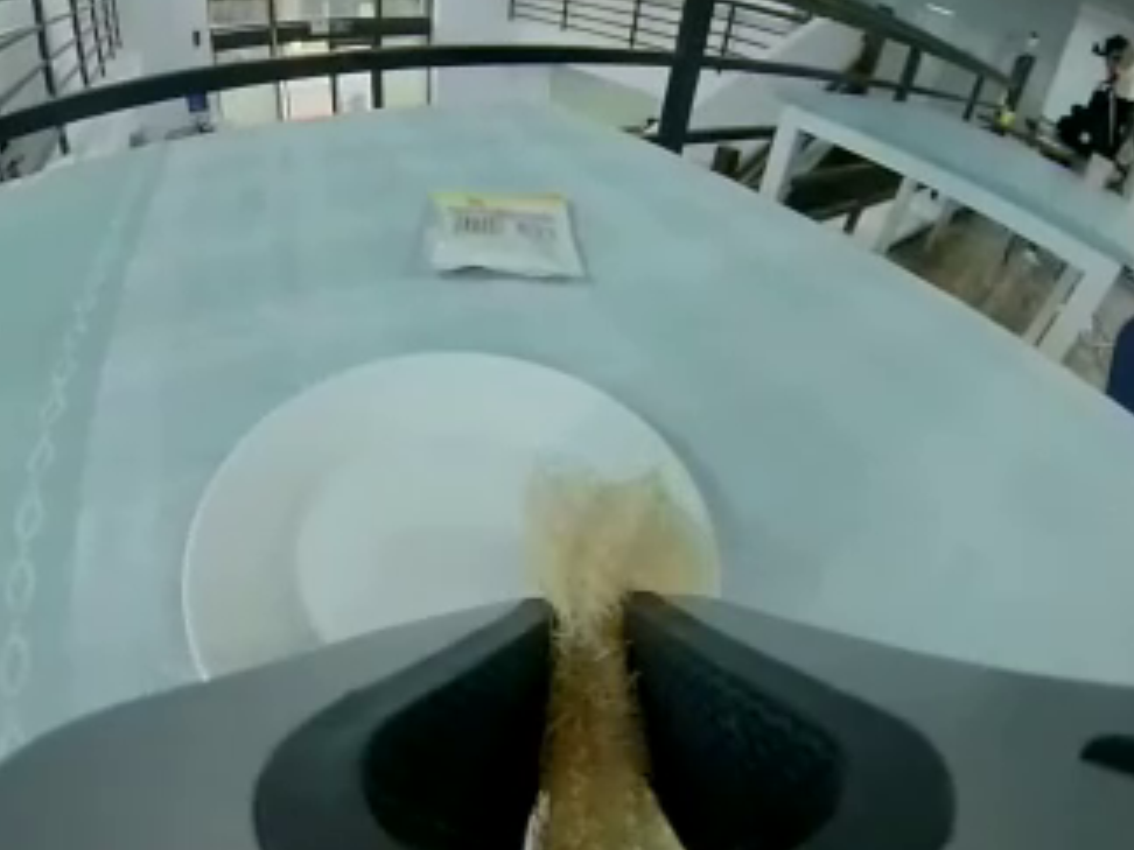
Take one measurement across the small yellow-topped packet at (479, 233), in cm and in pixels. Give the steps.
True size ≈ 8.9 cm
Edge pixels: (426, 230), (576, 240)
Size in the image = √((576 - 426)² + (240 - 230)²) = 150 px
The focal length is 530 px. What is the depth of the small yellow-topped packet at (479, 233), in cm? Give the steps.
Distance from the camera = focal length × true size / size in the image = 530 × 8.9 / 150 = 31.4 cm
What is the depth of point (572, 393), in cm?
19.6
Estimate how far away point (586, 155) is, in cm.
45.8
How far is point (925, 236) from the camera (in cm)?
244.7
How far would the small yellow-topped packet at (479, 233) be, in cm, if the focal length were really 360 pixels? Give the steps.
Distance from the camera = focal length × true size / size in the image = 360 × 8.9 / 150 = 21.4 cm
